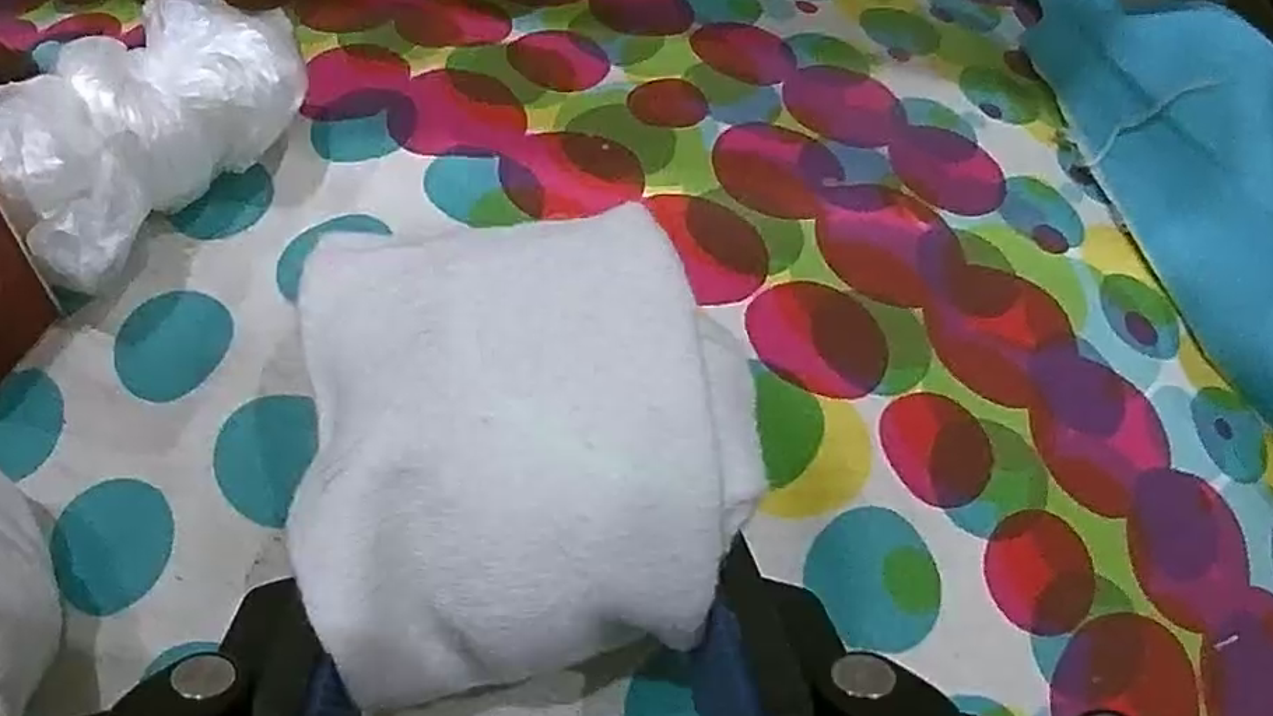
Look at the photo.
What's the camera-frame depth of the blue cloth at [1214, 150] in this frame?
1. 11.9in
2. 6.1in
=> 2
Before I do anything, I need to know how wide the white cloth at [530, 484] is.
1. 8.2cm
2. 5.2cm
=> 2
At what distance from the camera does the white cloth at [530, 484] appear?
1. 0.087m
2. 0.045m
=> 1
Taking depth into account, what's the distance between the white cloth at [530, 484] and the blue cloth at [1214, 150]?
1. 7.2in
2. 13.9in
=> 1
